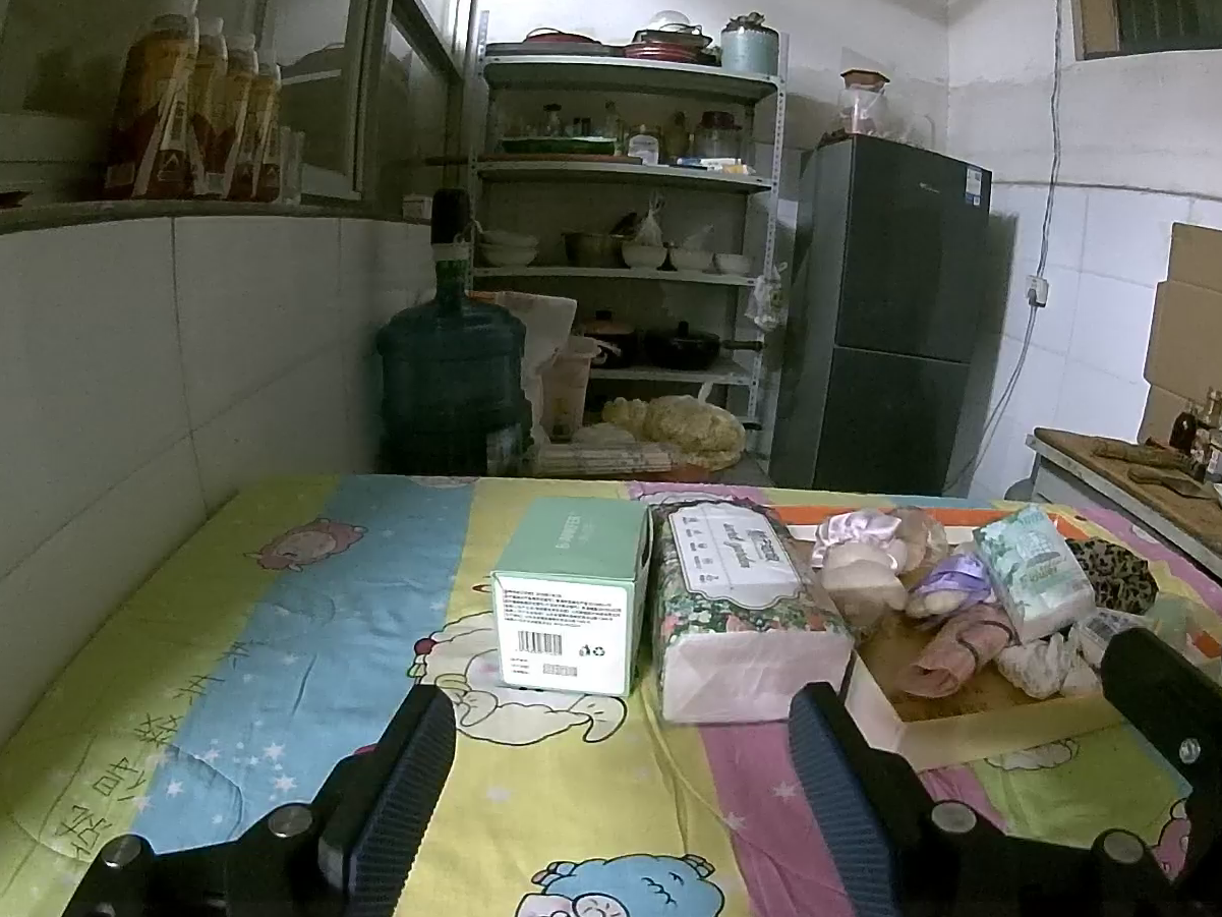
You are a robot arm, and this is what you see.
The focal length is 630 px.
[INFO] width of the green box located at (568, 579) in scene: 0.069 meters
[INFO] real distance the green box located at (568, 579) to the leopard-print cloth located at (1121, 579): 0.355 meters
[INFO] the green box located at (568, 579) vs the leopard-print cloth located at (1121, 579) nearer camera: the green box
